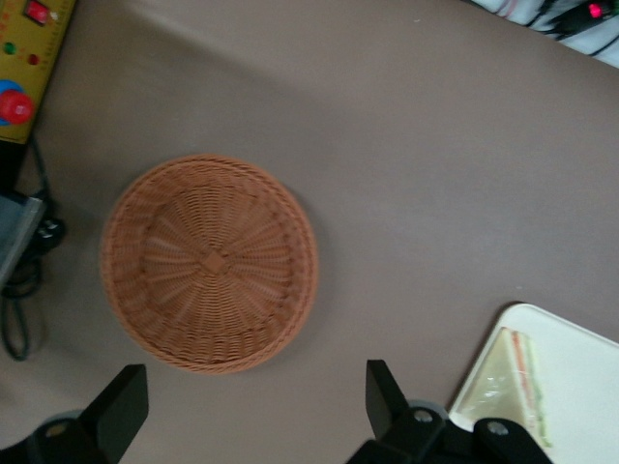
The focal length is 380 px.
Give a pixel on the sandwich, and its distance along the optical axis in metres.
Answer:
(517, 382), 0.542 metres

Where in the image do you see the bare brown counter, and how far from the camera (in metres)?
(406, 145), 0.524 metres

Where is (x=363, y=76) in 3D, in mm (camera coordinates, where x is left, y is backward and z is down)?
(-71, -519, -222)

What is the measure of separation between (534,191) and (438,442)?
0.52 meters

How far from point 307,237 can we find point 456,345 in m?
0.28

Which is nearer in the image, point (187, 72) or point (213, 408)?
point (187, 72)

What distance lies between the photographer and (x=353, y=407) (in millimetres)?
560

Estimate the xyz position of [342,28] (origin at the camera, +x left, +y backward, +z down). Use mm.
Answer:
(-42, -515, -288)

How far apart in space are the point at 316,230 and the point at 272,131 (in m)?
0.15

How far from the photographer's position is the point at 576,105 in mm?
508

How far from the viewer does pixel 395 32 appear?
1.681ft

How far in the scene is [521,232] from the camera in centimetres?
52.6

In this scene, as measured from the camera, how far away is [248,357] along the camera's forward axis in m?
0.51

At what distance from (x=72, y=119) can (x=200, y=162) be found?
228 mm

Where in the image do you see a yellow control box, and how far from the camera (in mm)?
(28, 58), 482 mm

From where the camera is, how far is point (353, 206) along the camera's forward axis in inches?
21.06

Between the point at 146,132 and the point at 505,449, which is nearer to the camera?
the point at 505,449

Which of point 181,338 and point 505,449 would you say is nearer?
point 505,449

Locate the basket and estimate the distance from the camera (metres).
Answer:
(209, 263), 0.538 metres

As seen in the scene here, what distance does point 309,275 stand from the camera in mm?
491

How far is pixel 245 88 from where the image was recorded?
529mm
